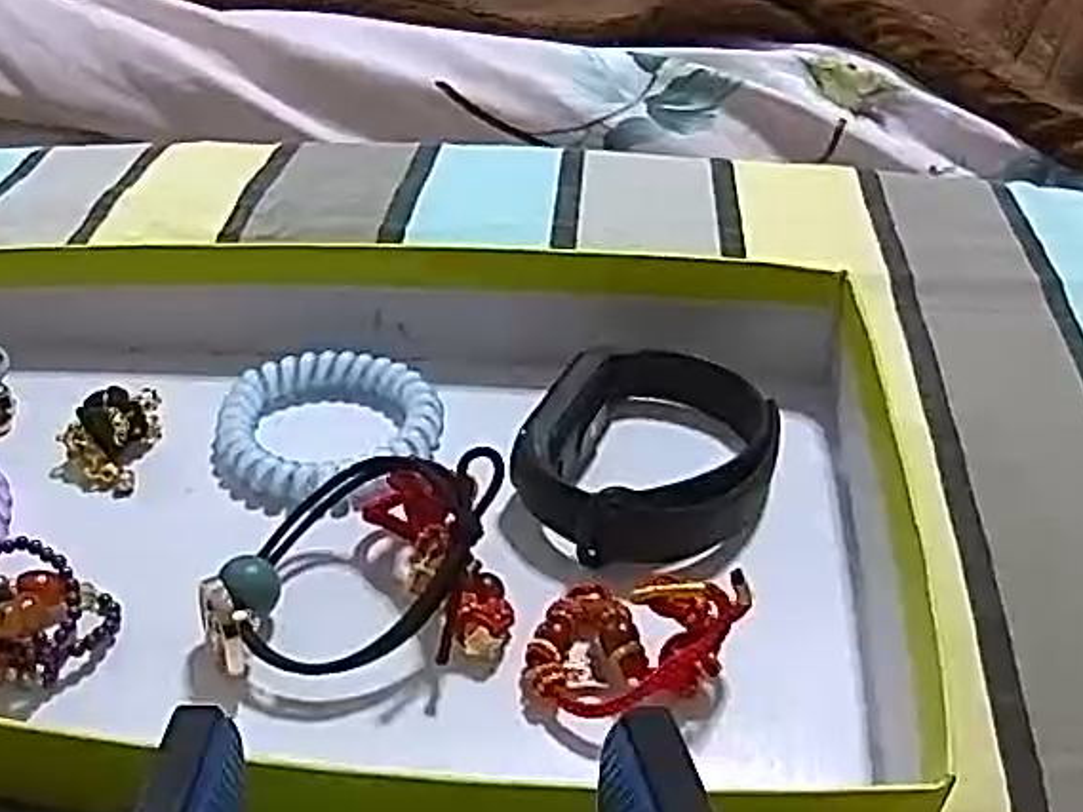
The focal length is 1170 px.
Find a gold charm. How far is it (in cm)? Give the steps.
Location: (113, 436)
Opposite edges: (82, 490), (134, 389)
Span in pixels = √((134 − 82)² + (490 − 389)²) = 114 px
True span ≈ 2.8 cm
Distance from the camera = focal length × true span ÷ span in pixels = 1170 × 2.8 ÷ 114 = 28.7 cm
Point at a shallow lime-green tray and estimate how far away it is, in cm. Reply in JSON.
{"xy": [299, 807], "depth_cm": 18.8}
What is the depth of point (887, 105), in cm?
51.0
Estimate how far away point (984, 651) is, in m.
0.222
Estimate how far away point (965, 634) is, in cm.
22.7
